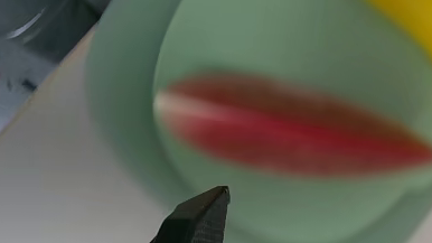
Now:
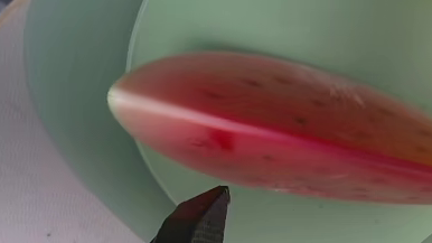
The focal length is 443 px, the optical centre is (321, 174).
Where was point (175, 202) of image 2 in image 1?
[192, 188]
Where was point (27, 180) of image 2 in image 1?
[85, 175]
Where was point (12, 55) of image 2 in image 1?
[75, 84]
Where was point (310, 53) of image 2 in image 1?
[286, 71]
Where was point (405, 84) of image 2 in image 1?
[359, 91]
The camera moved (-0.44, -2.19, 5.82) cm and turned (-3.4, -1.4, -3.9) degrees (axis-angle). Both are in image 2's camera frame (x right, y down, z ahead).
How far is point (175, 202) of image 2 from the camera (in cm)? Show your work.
In image 1: (192, 188)
Lens distortion: small
Without the rotation = (192, 188) rotated by (3.4, 1.4, 3.9) degrees = (204, 153)
Parallax in y = 153 - 202 = -49 px
Pixels from centre = 153 - 174 = -21 px
Depth = (focal length · move down - pixels from centre · move ahead) / parallax = (443 · (-2.19) - (-21) · 5.82) / (-49) = (-970.17 - (-122.22)) / (-49) = -847.95 / (-49) = 17.3 cm
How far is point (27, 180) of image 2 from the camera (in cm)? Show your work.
In image 1: (85, 175)
Lens distortion: too large to triangulate
Depth ≈ 15.0 cm
